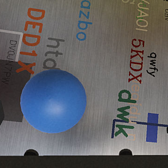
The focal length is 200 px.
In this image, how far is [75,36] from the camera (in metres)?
0.264

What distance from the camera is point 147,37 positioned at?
10.43 inches

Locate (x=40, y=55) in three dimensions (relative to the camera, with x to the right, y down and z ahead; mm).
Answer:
(-54, -36, 260)

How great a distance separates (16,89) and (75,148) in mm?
99

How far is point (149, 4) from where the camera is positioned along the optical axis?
273mm

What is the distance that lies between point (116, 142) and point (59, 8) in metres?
0.188

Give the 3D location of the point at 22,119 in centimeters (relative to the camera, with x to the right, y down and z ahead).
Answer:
(-7.1, 4.2, 24.7)

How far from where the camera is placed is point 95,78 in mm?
255

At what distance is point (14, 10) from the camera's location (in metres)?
0.270

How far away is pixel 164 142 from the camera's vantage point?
0.241m

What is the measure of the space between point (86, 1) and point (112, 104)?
0.470ft

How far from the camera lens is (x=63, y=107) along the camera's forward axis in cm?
18.6

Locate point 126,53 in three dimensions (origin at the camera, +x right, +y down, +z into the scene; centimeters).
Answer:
(5.7, -4.1, 26.1)

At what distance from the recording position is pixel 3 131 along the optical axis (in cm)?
24.4

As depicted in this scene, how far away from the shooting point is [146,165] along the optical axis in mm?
61

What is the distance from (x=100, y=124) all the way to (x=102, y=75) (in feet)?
0.203
